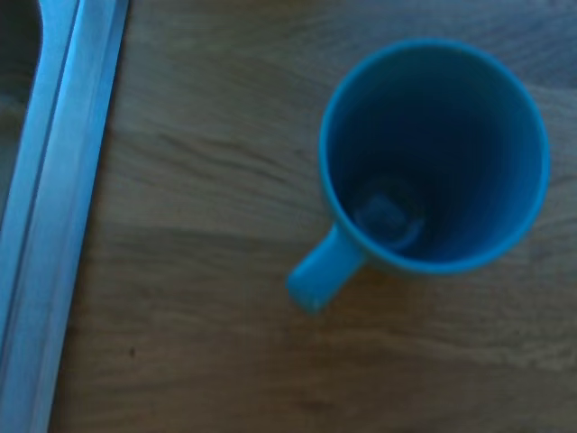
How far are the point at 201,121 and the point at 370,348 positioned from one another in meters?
0.15

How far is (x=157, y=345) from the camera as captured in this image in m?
0.27

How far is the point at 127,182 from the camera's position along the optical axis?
0.943 feet

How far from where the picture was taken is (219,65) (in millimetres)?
304

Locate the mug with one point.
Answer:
(433, 158)

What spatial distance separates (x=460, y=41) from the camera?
31.6cm

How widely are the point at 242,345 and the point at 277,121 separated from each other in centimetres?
12.1

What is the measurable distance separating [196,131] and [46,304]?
11.6cm

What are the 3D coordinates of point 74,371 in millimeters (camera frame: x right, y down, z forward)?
(-109, 74, 268)

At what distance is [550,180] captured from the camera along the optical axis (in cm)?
30.2

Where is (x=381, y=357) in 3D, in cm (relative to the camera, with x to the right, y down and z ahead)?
(4.4, 7.0, 27.6)

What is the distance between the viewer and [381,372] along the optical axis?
0.901 ft

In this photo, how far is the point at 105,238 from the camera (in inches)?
11.04

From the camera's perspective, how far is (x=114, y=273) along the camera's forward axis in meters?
0.28

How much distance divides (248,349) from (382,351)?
0.07 metres
